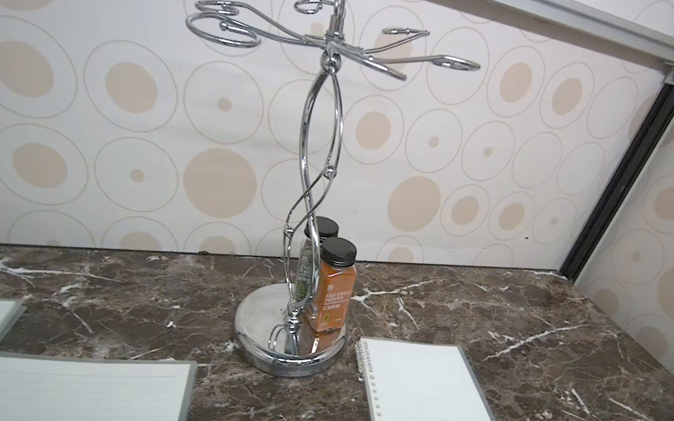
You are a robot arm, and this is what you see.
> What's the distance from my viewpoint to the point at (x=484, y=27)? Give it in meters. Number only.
0.584
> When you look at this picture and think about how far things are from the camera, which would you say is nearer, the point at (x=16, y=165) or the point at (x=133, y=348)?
point at (x=133, y=348)
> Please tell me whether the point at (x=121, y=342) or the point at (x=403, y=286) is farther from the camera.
point at (x=403, y=286)
